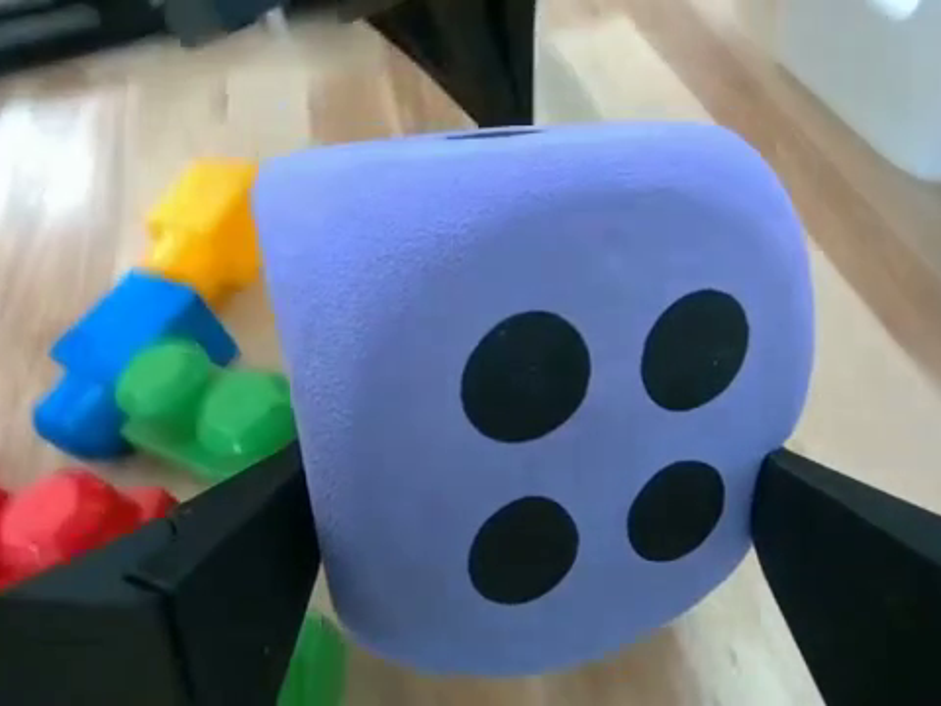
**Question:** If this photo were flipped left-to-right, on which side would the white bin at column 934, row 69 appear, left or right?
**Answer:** Left.

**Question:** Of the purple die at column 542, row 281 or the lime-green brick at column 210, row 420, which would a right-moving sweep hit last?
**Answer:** The purple die.

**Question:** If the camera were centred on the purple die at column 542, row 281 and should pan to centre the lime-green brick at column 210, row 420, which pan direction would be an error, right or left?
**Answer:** Right.

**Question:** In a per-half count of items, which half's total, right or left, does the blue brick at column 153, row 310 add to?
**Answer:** Left.

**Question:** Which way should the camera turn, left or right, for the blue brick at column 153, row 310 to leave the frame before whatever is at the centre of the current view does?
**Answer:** Right.

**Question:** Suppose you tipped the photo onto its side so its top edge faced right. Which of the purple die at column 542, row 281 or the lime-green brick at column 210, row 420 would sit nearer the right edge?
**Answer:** The purple die.

